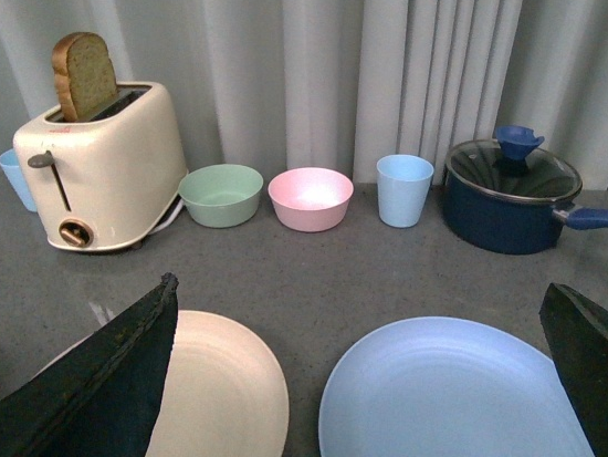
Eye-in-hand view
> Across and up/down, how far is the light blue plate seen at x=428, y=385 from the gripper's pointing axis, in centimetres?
Right 8.8cm; down 27.0cm.
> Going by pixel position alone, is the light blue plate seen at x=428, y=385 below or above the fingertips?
Below.
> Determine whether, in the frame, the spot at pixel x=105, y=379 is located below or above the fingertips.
Below.
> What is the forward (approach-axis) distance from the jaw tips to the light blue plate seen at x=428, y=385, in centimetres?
17.7cm.
